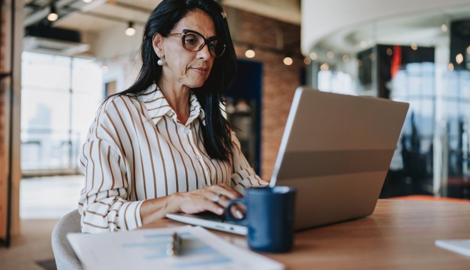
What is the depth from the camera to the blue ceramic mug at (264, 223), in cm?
75.6
